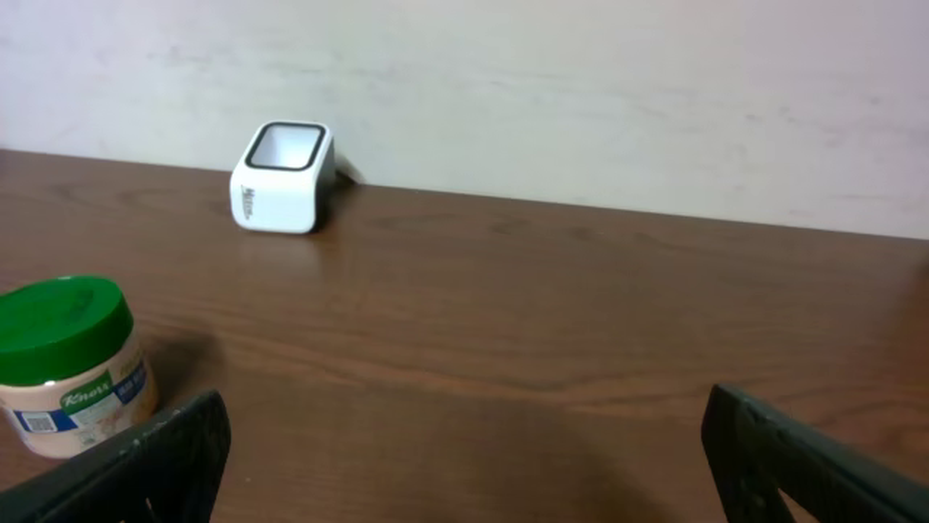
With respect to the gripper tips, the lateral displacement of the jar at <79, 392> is 19.2 centimetres left.
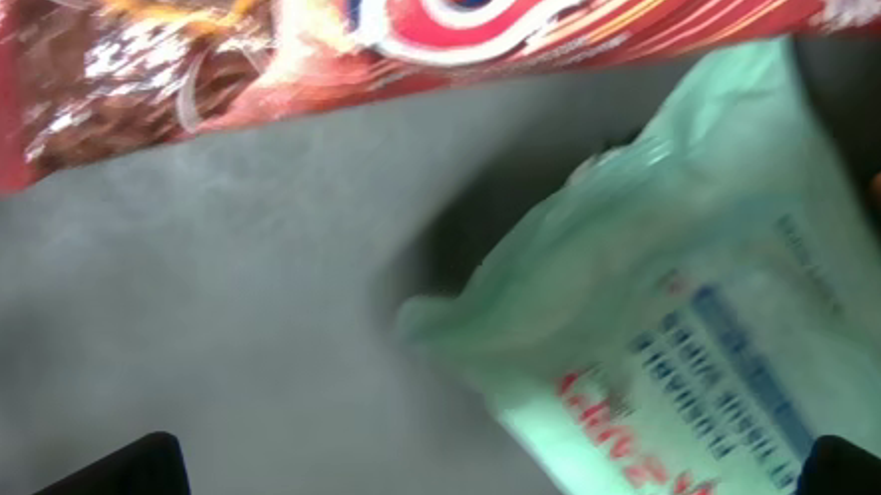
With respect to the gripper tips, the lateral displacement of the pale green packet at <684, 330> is 3.5 centimetres right.
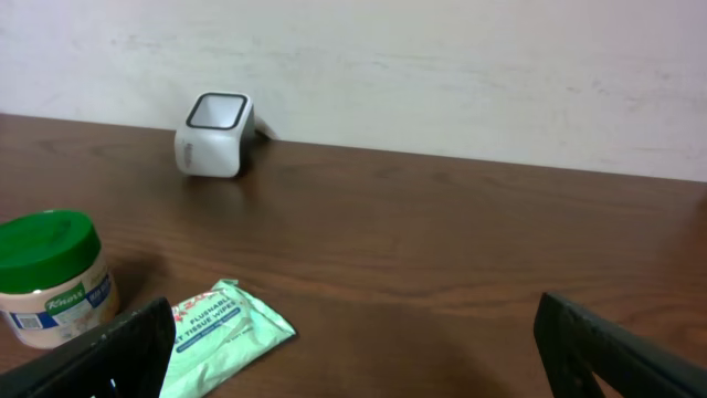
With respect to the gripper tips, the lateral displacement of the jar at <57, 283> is 19.1 centimetres left.
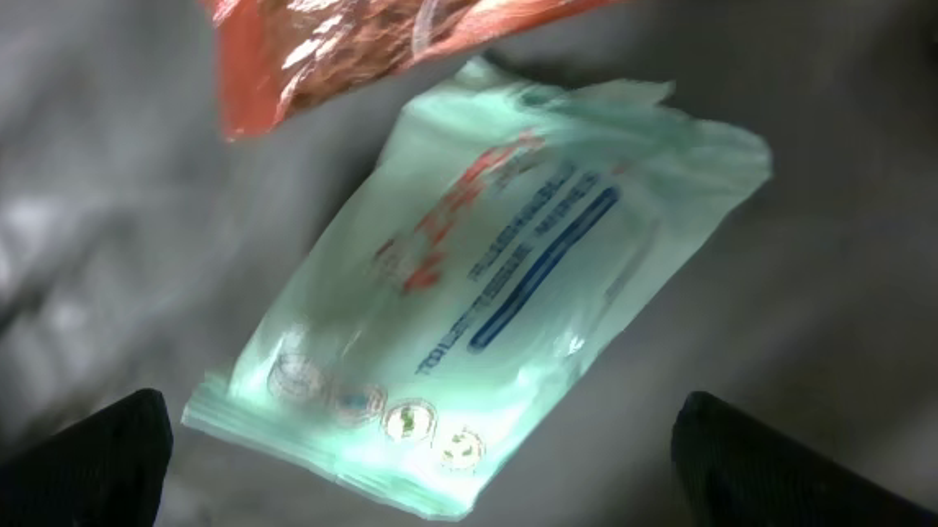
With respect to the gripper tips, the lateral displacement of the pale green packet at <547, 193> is 2.9 centimetres right.
